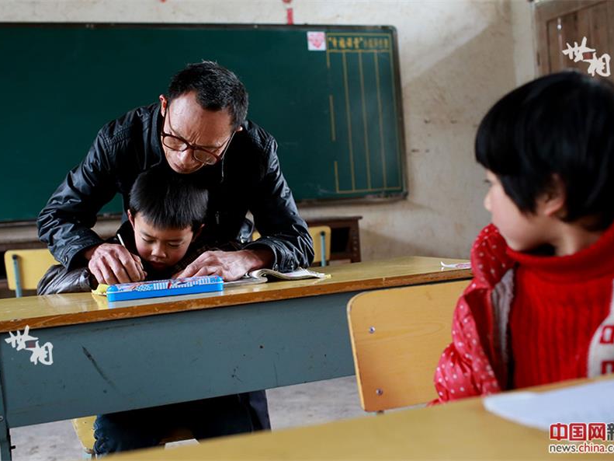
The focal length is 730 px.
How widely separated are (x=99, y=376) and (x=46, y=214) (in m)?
0.75

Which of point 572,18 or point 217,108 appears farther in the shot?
point 572,18

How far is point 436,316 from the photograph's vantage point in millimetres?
1315

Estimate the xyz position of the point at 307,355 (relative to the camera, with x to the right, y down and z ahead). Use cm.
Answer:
(0, 28, 167)

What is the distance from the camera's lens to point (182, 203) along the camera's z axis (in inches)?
79.1

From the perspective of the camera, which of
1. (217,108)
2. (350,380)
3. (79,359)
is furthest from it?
(350,380)

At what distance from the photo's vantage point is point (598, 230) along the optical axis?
2.93 ft

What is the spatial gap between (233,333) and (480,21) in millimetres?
3903

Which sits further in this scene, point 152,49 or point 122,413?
point 152,49

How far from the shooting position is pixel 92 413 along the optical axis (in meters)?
1.51

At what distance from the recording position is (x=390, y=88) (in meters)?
4.63

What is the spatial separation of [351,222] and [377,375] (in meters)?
2.88

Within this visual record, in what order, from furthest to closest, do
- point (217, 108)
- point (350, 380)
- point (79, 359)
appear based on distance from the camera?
point (350, 380) → point (217, 108) → point (79, 359)

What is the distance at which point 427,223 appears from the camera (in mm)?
4773

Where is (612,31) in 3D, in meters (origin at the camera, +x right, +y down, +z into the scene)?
(1.73, -1.13, 4.16)

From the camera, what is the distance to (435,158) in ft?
15.7

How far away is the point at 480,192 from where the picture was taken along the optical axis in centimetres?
493

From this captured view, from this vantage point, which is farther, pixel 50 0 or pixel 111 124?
pixel 50 0

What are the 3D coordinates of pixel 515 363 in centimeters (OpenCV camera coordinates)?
(27, 17, 96)

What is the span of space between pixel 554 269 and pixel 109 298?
1.09 m

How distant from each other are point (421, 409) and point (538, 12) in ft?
15.0

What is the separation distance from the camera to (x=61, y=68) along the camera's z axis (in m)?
4.00

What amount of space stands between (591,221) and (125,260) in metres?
1.25
